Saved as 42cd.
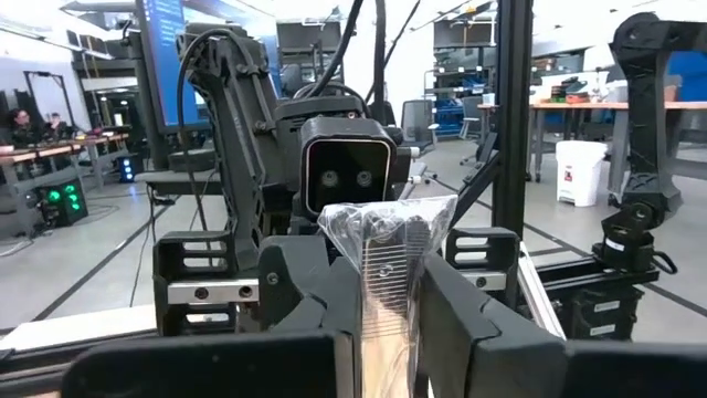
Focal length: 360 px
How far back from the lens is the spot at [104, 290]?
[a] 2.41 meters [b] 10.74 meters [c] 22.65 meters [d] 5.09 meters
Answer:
a
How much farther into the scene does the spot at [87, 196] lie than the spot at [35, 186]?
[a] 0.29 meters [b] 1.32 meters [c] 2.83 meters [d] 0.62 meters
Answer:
b
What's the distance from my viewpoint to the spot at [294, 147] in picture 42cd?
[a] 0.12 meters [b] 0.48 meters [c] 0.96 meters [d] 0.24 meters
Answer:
d
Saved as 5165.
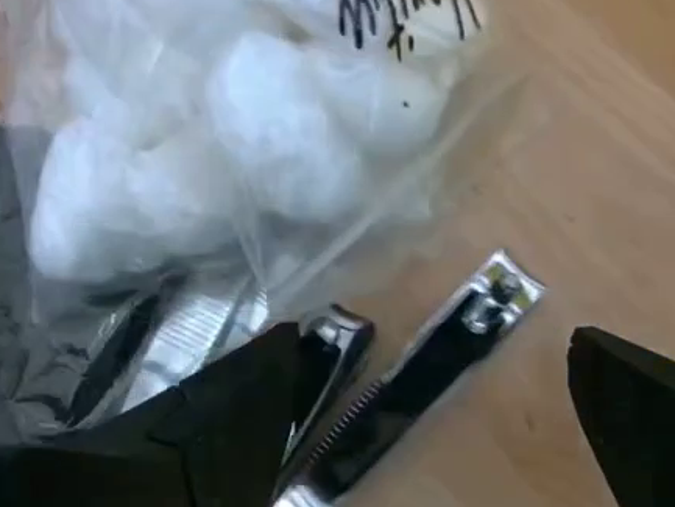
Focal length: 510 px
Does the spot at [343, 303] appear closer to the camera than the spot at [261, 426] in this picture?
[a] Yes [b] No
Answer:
b
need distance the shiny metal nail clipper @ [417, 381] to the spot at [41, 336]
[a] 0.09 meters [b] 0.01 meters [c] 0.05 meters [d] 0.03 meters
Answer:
a
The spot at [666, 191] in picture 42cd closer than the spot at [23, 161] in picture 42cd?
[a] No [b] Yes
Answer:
b
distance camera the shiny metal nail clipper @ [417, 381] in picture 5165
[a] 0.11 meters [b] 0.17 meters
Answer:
a
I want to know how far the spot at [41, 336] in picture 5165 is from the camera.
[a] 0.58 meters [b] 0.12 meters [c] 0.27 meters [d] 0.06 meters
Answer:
b
